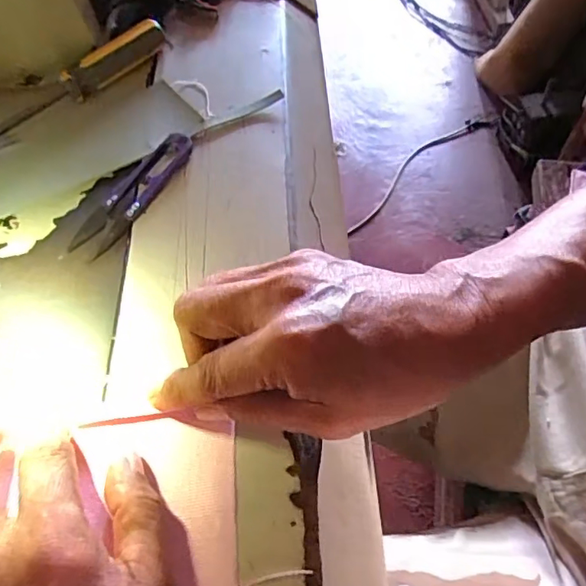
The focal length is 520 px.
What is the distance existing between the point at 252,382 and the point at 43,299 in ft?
0.486

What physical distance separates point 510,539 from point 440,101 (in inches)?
54.66

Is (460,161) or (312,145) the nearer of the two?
(312,145)

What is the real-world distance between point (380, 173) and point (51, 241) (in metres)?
1.168

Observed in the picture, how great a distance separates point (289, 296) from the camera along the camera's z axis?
0.197 m

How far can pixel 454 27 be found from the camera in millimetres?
1748

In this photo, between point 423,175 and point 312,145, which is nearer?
point 312,145

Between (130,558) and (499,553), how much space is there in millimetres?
270

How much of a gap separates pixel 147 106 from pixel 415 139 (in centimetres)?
119.4

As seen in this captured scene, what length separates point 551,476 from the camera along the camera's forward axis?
1.153 ft

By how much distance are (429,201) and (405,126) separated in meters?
0.274

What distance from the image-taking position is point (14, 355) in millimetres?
265

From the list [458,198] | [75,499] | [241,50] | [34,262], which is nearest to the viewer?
[75,499]

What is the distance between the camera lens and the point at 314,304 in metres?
0.195

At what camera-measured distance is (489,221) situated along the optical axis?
3.944ft

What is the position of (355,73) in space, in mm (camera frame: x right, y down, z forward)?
(193, -679, 1619)

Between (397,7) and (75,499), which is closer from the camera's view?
(75,499)

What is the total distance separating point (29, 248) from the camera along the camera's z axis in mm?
302

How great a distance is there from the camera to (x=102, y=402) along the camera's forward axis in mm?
244

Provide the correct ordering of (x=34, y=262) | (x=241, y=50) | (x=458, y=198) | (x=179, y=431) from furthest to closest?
(x=458, y=198), (x=241, y=50), (x=34, y=262), (x=179, y=431)

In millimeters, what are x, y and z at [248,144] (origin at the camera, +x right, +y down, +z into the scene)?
(-29, -97, 341)

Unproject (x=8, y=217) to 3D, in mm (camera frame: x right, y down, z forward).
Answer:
(-171, -45, 315)

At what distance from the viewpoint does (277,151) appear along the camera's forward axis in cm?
33.5
